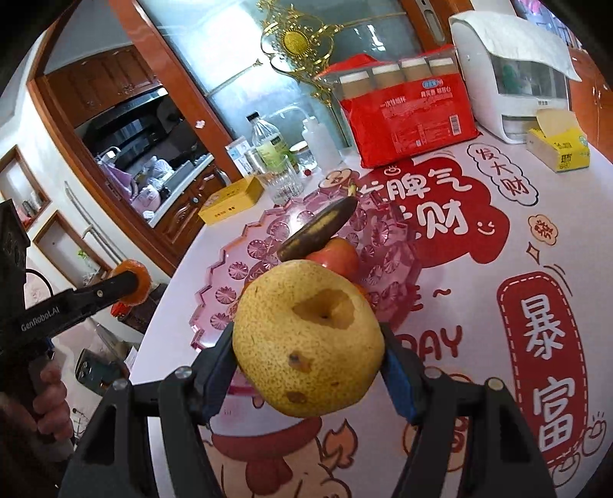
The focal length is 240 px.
viewer distance to the spot at pixel (206, 383)	6.8 centimeters.
viewer distance to the spot at pixel (267, 233)	34.7 centimeters.
viewer distance to the spot at pixel (342, 240)	24.9 centimeters.
viewer distance to the spot at pixel (444, 298)	21.4 centimeters.
